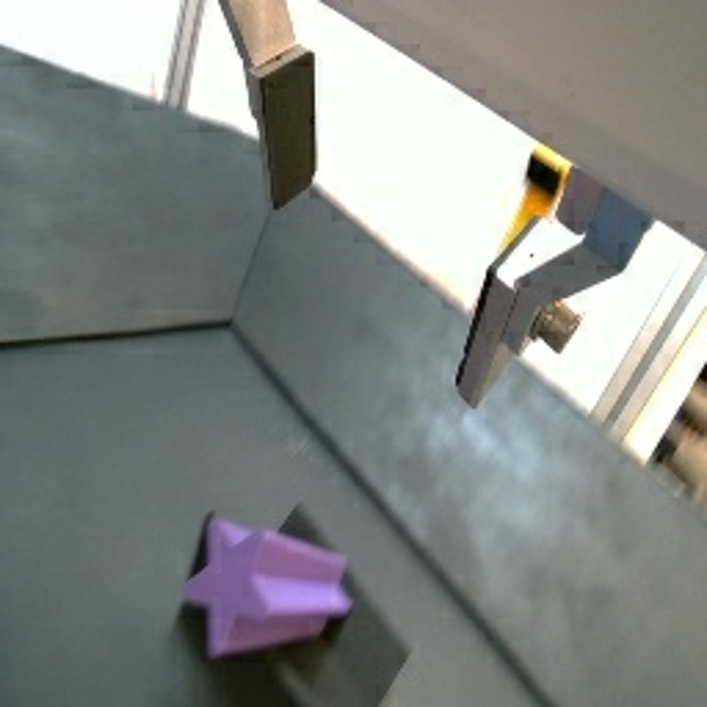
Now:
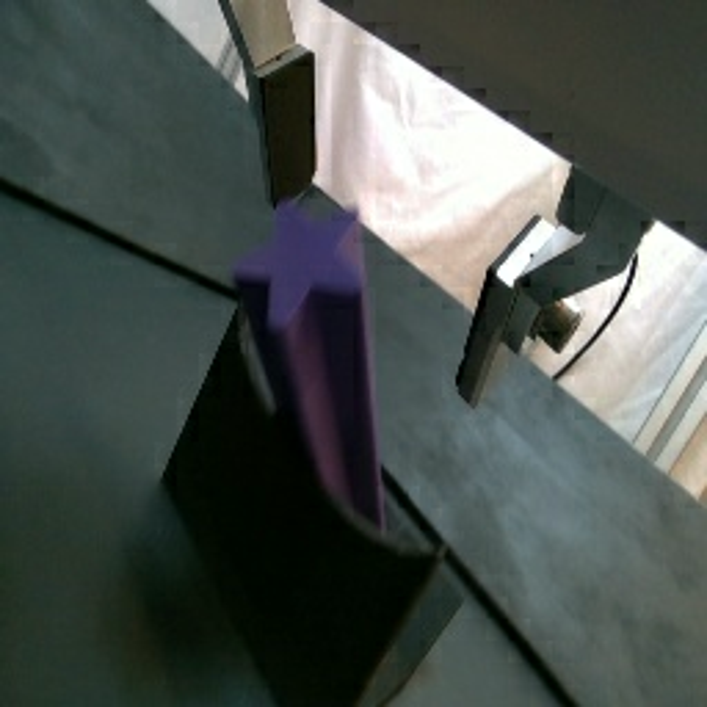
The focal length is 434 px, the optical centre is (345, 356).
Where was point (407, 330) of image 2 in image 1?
[383, 331]
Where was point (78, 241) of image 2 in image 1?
[80, 363]
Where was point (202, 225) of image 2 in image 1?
[185, 276]
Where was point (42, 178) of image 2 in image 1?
[38, 319]
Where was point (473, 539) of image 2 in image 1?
[443, 538]
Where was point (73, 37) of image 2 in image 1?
[33, 169]
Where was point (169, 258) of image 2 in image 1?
[160, 324]
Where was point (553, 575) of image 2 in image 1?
[510, 561]
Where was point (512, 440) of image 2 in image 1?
[479, 435]
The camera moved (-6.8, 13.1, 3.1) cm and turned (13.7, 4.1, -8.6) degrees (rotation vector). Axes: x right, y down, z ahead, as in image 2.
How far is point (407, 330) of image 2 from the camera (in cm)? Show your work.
In image 1: (383, 331)
Lens distortion: small
Without the rotation = (383, 331) rotated by (-13.7, -4.1, 8.6) degrees = (348, 439)
Shift in y = 439 − 330 = 109 px
Pixels from centre = 439 − 356 = 83 px
Depth = (focal length × move down − pixels from centre × move ahead) ÷ shift = (434 × 13.1 − 83 × 3.1) ÷ 109 = (5685.4 − 257.3) ÷ 109 = 5428.1 ÷ 109 = 49.8 cm
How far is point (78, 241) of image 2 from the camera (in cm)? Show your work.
In image 1: (80, 363)
Lens distortion: small, but non-square pixels can throw off triangulation
Depth ≈ 35.3 cm
